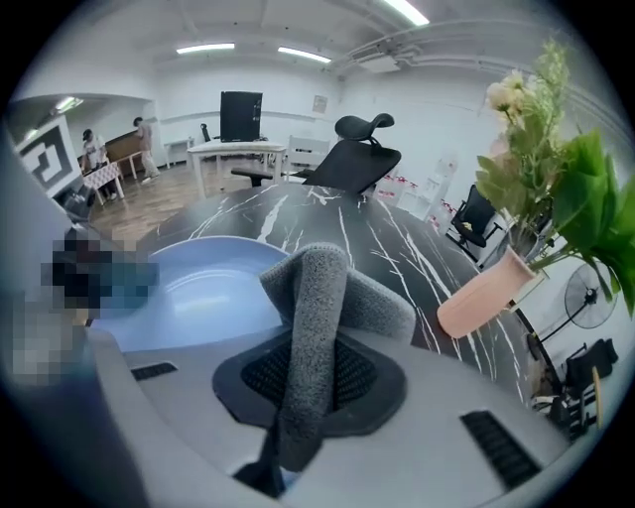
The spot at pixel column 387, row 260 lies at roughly 25 cm from the camera.
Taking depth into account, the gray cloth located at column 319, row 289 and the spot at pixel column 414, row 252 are 28 cm apart.
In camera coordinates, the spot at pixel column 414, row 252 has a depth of 28 cm.
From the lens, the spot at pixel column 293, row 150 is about 116 cm away.
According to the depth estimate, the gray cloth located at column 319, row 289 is 9 cm from the camera.
